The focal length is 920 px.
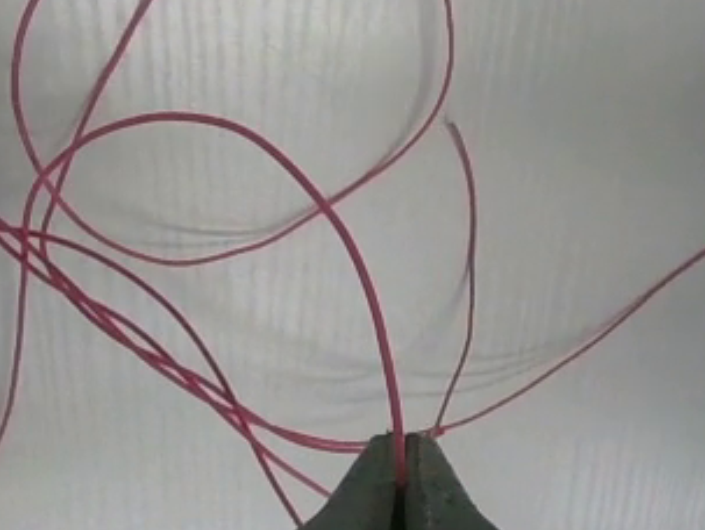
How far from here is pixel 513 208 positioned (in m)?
0.25

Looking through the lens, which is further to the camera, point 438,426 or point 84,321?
point 438,426

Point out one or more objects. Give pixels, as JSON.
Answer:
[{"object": "red cable", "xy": [222, 124]}]

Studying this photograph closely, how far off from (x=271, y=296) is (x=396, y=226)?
0.125 ft

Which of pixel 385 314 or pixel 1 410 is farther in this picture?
pixel 385 314

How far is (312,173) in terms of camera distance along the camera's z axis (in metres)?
0.23

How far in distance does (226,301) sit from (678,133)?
5.61 inches

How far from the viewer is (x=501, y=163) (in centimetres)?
24.8

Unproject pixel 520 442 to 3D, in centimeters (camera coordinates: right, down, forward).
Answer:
(5.1, 5.7, 28.2)

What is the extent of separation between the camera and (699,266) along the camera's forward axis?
288 millimetres

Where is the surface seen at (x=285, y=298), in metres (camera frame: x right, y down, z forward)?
(-0.019, 0.009, 0.235)

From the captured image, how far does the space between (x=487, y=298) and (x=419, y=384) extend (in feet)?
0.10

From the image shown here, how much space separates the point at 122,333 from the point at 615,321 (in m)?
0.15

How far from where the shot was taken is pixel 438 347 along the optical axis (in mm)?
259

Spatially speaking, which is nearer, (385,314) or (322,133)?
(322,133)

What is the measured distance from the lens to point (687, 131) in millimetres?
269

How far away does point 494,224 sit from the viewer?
0.25 meters

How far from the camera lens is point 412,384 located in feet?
0.85
